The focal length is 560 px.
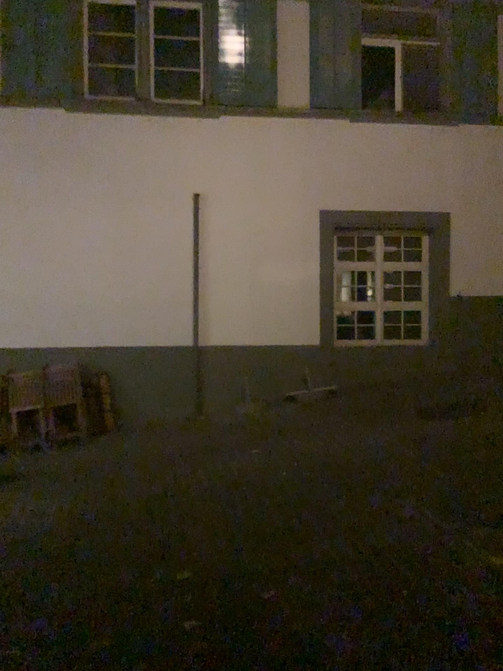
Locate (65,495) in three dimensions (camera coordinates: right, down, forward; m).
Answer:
(-1.57, 1.42, 4.78)

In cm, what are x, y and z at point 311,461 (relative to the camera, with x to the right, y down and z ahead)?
(53, 116, 488)

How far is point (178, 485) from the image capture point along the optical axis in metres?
4.76

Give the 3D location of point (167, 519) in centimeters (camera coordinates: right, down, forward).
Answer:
(-60, 139, 410)

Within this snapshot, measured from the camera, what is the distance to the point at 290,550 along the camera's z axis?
11.2ft

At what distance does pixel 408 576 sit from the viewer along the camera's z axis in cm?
294

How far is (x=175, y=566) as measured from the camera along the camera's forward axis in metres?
3.37

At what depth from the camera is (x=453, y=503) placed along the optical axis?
12.5 ft

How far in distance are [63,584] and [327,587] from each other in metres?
1.54

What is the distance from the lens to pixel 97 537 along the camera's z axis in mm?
3922

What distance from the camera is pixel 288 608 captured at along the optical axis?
2.81 meters

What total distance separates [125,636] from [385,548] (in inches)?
60.1

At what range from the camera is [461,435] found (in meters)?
4.99

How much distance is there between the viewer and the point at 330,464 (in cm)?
476
